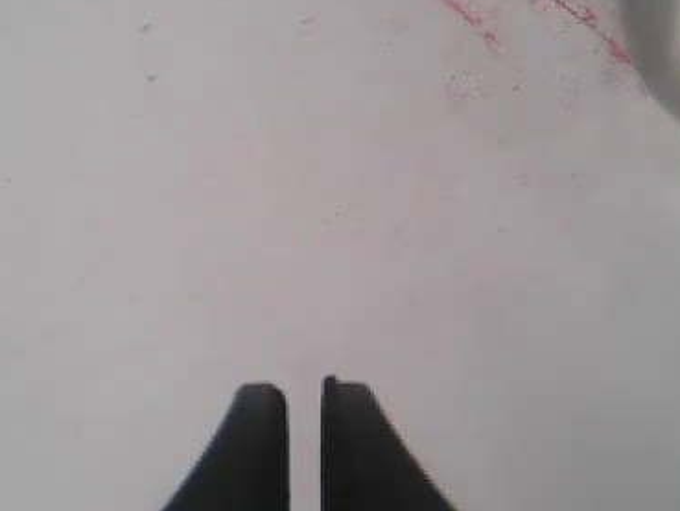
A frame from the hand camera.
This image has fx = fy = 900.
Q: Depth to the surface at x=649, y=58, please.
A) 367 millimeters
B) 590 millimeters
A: A
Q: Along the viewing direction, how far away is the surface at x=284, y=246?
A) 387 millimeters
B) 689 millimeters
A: A
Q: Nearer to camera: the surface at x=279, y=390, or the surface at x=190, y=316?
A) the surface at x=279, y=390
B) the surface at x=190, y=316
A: A
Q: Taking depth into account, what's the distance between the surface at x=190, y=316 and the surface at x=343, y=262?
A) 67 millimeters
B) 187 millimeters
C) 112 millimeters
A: A
